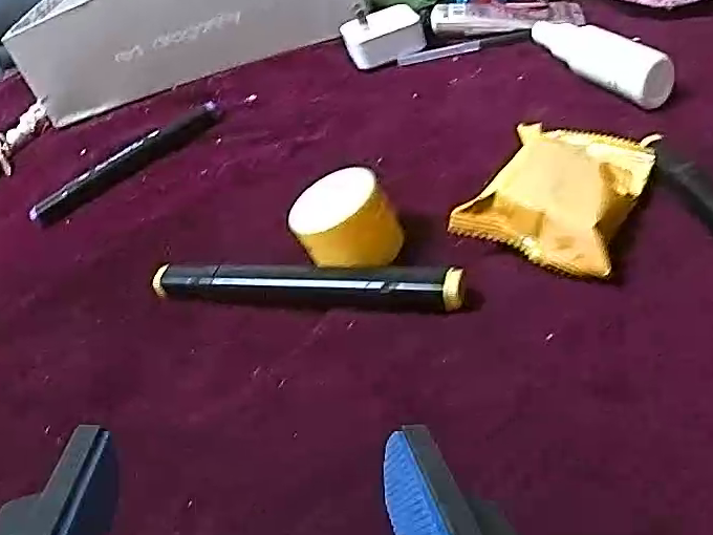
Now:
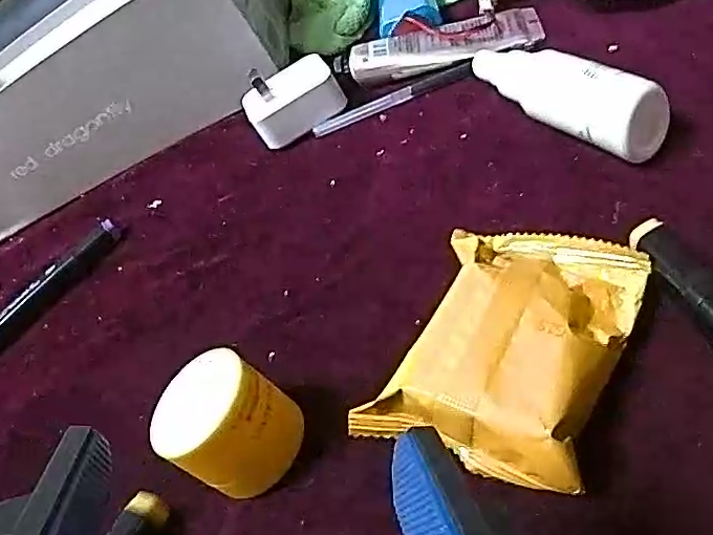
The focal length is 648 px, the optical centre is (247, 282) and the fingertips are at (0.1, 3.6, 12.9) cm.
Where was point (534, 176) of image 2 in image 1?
[572, 107]
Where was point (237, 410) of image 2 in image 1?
[368, 205]
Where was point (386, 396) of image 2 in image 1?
[483, 197]
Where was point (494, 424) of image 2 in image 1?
[556, 218]
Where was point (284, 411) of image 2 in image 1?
[391, 223]
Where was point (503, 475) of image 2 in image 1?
[556, 264]
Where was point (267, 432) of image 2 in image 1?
[381, 229]
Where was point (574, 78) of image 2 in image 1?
[611, 44]
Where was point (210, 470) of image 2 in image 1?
[337, 248]
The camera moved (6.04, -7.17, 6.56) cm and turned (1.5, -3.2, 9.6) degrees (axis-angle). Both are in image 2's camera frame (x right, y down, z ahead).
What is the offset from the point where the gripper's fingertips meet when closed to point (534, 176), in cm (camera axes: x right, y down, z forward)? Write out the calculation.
In image 1: (572, 107)
Lens distortion: too large to triangulate
Depth ≈ 22.7 cm
Right of the camera ≈ 10.9 cm
Down from the camera ≈ -4.0 cm
From the fingertips = (right, down, depth) - fingertips = (10.9, -4.0, 22.7) - (0.1, 3.6, 12.9) = (10.8, -7.6, 9.8) cm
Would closing now pinch that exact spot? no
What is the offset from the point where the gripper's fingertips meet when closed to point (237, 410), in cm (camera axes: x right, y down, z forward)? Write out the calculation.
In image 1: (368, 205)
Lens distortion: small
Corrected for the turn = (368, 205) rotated by (-1.5, 3.2, -9.6) degrees = (392, 199)
Shift in y = 199 - 410 = -211 px
Pixels from centre = 199 - 282 = -83 px
Depth = (focal length · move down - pixels from centre · move ahead) / shift = (648 · (-7.17) - (-83) · 6.56) / (-211) = (-4646.16 - (-544.48)) / (-211) = -4101.68 / (-211) = 19.4 cm
Right of the camera = (x - centre x) · depth / focal length = (237 - 247) · 19.4 / 648 = -0.3 cm
Down from the camera = (y - centre y) · depth / focal length = (410 - 282) · 19.4 / 648 = 3.8 cm
From the fingertips = (right, down, depth) - fingertips = (-0.3, 3.8, 19.4) - (0.1, 3.6, 12.9) = (-0.4, 0.2, 6.5) cm
Would closing now pinch that exact spot? no
